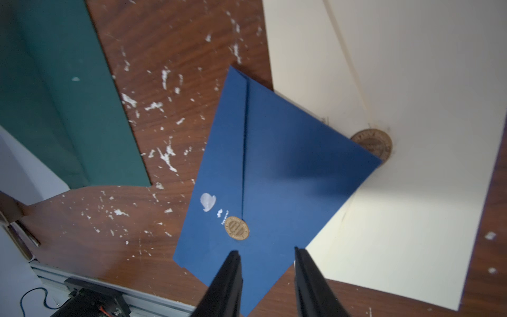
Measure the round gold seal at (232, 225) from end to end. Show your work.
Real size ≈ 2.5 cm
Edges: (224, 221), (248, 235)
Apparent size = √((248 − 224)² + (235 − 221)²) = 28 px
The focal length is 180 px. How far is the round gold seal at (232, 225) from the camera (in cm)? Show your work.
Depth = focal length × real size / apparent size = 180 × 2.5 / 28 = 16.1 cm
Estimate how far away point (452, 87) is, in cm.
9.0
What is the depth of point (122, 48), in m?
0.165
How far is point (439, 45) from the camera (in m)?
0.088
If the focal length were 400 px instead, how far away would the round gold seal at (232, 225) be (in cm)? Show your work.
Depth = focal length × real size / apparent size = 400 × 2.5 / 28 = 35.7 cm
